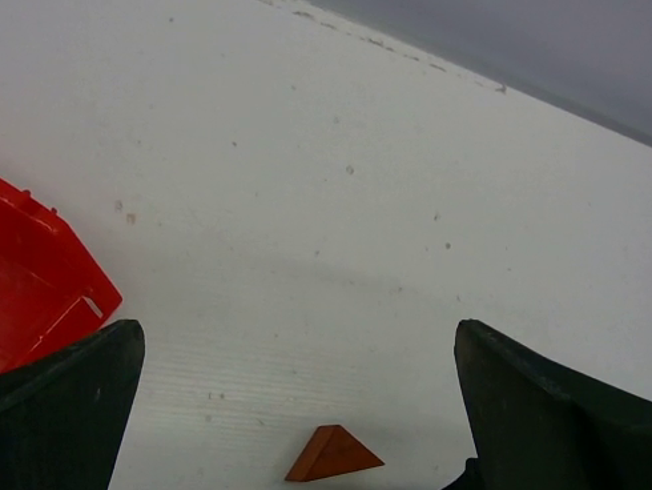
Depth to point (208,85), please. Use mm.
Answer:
About 404 mm.
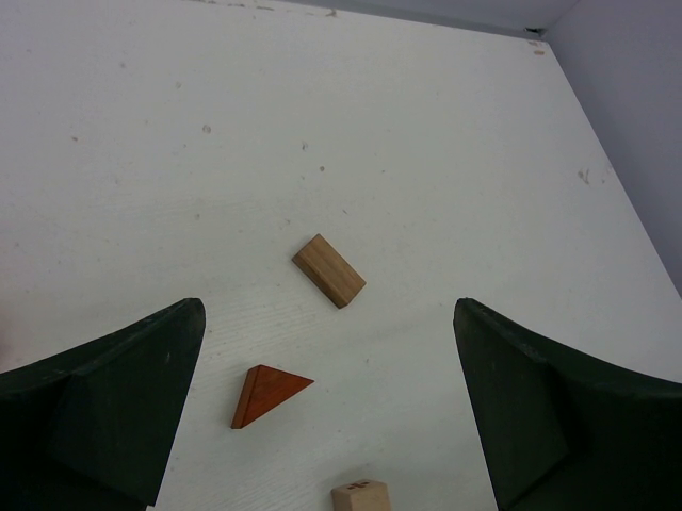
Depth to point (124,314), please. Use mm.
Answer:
About 279 mm.
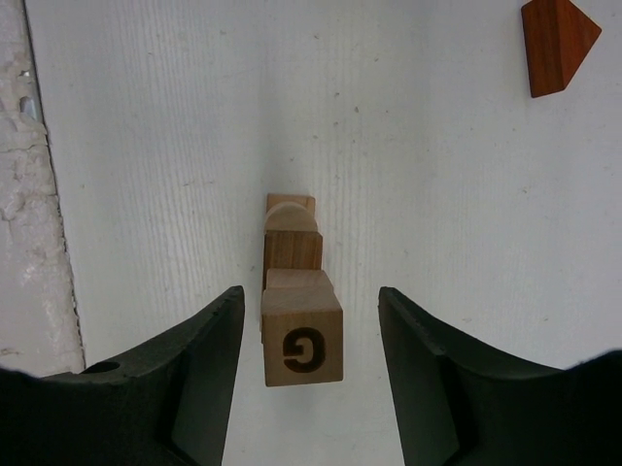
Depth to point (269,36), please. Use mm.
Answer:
About 228 mm.
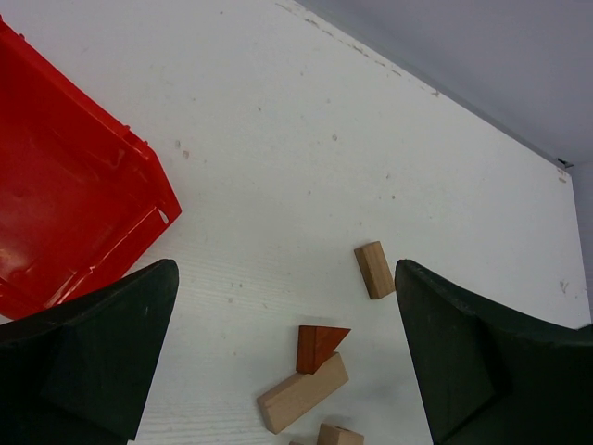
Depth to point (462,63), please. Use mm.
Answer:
About 569 mm.
